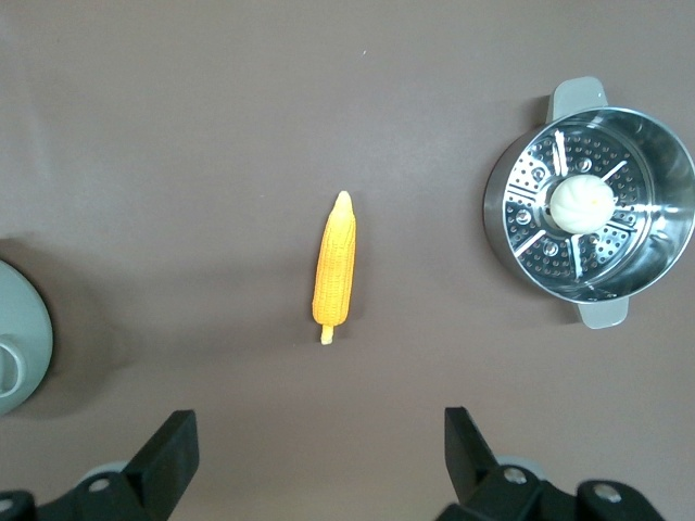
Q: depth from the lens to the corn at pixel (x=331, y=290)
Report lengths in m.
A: 0.554 meters
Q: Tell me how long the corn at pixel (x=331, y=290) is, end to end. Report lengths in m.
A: 0.210 meters
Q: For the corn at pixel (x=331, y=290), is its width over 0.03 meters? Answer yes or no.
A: yes
